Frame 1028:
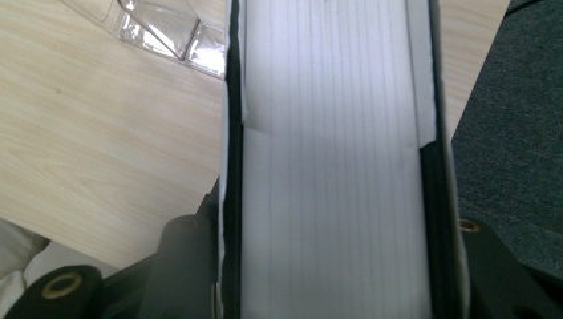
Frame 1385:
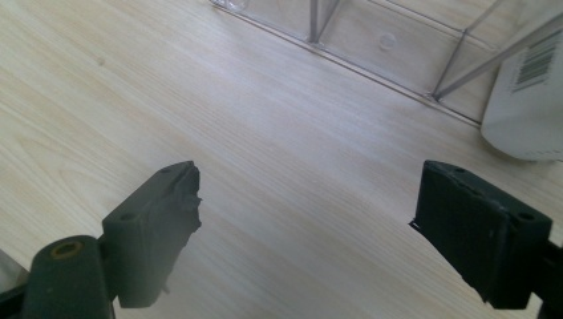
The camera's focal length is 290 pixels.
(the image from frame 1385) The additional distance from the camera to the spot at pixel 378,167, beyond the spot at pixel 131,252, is eleven centimetres.
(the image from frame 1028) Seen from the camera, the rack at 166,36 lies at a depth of twenty-nine centimetres.
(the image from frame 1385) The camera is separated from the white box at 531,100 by thirteen centimetres.
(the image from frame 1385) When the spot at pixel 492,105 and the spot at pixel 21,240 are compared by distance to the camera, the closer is the spot at pixel 492,105.
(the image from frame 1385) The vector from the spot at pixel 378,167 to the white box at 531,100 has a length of eight centimetres.
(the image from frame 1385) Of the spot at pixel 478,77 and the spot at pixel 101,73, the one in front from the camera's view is the spot at pixel 478,77.
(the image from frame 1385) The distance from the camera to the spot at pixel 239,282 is eighteen centimetres.
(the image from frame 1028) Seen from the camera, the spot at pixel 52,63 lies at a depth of thirty centimetres.
